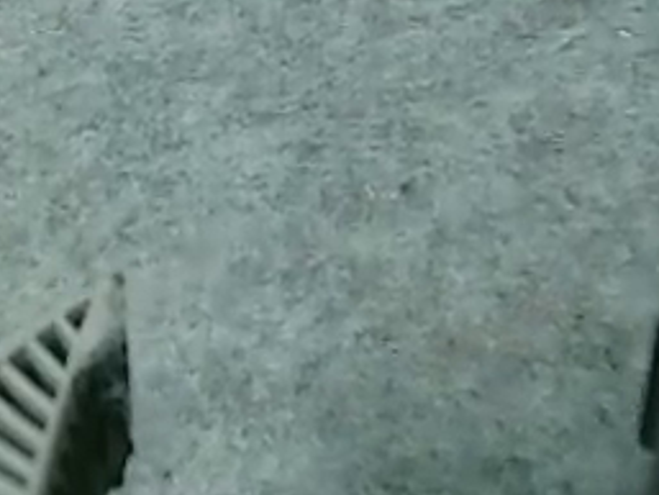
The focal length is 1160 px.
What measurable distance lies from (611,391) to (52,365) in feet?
0.436

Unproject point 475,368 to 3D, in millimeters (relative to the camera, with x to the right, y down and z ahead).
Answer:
(27, 22, 220)

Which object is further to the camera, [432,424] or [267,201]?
[267,201]

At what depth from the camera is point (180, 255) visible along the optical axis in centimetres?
23.8

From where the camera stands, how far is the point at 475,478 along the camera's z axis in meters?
0.210

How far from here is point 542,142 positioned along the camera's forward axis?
0.245 metres

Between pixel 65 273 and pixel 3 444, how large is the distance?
0.470 feet

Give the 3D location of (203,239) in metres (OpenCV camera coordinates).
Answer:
(-0.026, -0.002, 0.239)

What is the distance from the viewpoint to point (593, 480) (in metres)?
0.208

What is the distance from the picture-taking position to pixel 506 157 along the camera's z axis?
0.798 feet

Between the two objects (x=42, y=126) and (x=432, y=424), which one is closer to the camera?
(x=432, y=424)

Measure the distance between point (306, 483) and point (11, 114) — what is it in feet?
0.366

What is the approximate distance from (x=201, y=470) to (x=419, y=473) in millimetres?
39

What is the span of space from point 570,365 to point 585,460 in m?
0.018

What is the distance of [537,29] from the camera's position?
261mm

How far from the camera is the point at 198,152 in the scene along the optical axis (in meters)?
0.251

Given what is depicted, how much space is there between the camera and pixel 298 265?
23.4cm

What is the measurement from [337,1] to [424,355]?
0.094m

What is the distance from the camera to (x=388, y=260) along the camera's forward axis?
0.765 feet

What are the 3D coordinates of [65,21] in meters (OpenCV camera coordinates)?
(-0.065, -0.055, 0.275)
